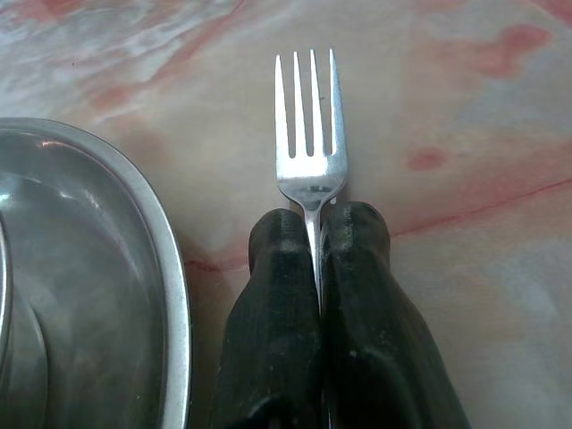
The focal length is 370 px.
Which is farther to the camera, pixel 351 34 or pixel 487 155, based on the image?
pixel 351 34

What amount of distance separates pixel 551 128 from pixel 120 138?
0.571 feet

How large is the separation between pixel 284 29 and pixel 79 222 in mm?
140

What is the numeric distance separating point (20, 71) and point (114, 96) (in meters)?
0.08

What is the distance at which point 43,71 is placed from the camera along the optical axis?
20.7 centimetres

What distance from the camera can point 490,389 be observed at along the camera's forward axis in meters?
0.09

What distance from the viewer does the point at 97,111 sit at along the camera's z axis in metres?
0.18

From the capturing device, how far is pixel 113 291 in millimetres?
115

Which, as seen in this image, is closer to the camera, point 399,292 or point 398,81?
point 399,292

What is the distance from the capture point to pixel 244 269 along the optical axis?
0.12 m

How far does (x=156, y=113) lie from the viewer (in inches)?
6.62

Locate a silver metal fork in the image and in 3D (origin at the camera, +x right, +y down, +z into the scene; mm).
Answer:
(310, 174), at (7, -14, 122)

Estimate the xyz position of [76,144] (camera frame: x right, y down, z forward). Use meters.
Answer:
(-0.068, -0.022, 0.113)

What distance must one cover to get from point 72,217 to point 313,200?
8.7 cm

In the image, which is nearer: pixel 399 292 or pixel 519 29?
pixel 399 292

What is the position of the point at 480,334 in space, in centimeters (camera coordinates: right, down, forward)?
(5.0, 3.2, 9.5)

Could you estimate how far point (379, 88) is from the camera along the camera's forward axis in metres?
0.15

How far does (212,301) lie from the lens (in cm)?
11.1
